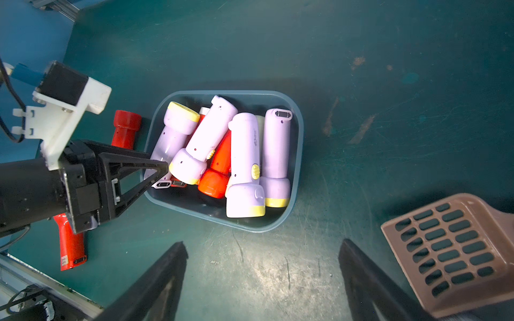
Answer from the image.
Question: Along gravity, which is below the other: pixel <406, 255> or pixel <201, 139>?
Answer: Pixel <406, 255>

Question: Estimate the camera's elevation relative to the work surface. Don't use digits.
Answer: Twenty-eight centimetres

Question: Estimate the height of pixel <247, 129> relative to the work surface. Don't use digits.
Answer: Seven centimetres

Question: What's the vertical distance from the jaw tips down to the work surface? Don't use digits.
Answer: Eighteen centimetres

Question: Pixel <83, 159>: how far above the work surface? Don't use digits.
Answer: Sixteen centimetres

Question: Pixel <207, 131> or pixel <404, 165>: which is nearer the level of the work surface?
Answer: Pixel <404, 165>

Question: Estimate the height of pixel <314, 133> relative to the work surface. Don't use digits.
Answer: Zero centimetres

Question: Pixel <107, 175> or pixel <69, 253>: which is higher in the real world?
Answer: Pixel <107, 175>

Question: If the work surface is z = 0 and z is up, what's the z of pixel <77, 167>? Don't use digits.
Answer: Seventeen centimetres

